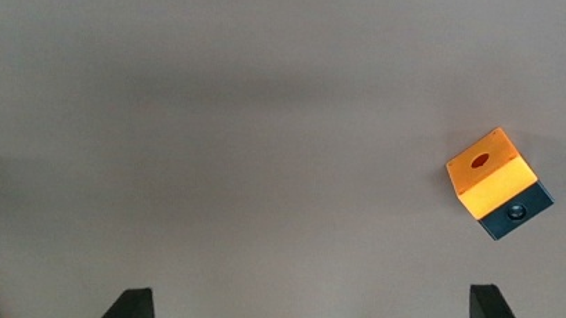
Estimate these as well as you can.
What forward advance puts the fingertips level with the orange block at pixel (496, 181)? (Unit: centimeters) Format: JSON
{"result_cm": 33.8}
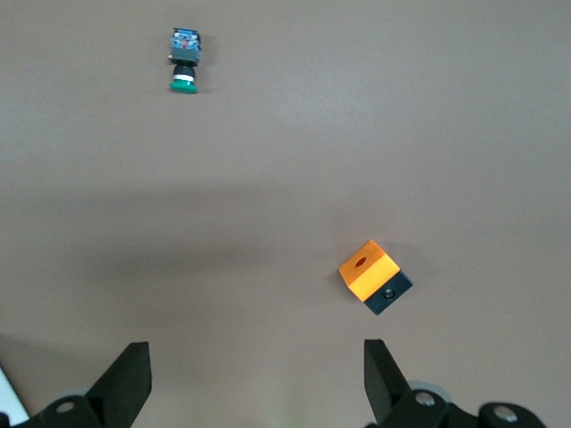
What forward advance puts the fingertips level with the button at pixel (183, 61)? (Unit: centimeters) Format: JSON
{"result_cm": 35.9}
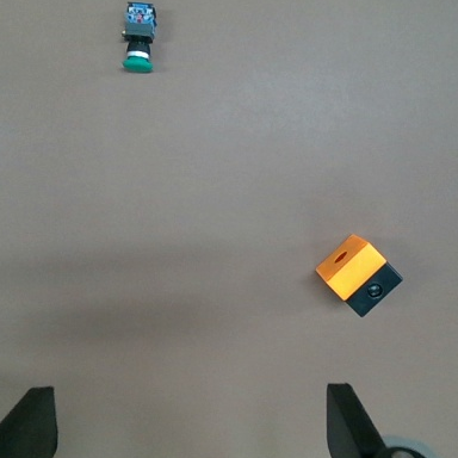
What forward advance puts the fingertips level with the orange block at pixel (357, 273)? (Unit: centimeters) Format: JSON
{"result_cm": 39.3}
